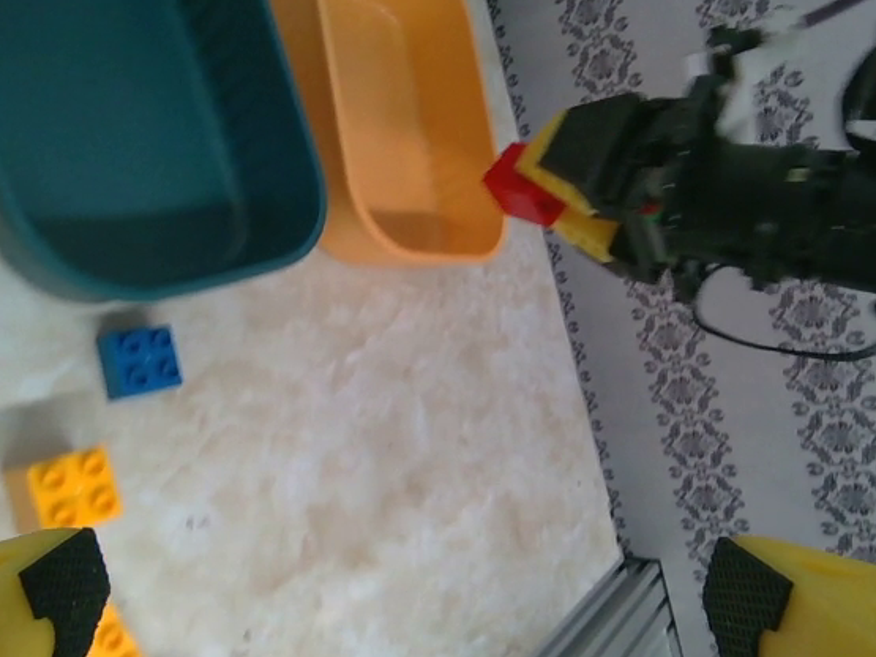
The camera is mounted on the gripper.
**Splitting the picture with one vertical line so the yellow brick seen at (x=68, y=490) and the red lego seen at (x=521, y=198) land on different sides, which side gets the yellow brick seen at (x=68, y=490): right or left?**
left

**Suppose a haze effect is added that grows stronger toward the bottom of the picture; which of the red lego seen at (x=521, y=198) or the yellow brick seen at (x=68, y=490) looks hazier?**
the yellow brick

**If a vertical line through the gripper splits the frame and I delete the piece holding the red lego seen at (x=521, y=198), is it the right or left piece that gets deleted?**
right

